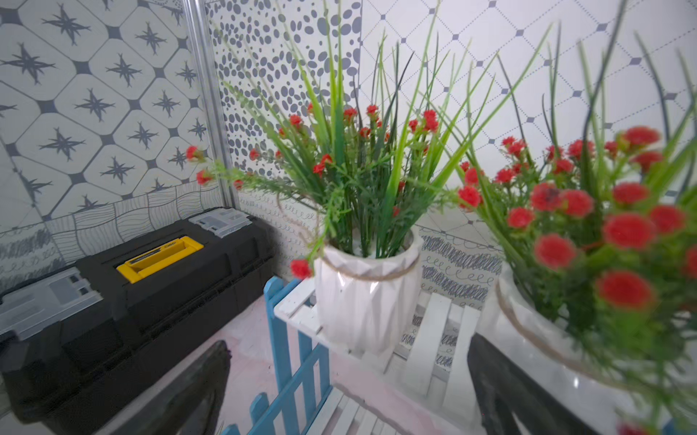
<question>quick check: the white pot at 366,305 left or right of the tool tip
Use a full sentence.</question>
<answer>Aligning the TCP with the white pot at 366,305 requires a shift to the right.</answer>
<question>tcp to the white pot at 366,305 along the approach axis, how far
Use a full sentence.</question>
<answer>Moving straight along its axis, the tool tip reaches the level of the white pot at 366,305 after 7.2 cm.</answer>
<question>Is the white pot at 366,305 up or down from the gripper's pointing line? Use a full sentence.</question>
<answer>In the tool frame, the vertical direction toward the white pot at 366,305 is down.</answer>
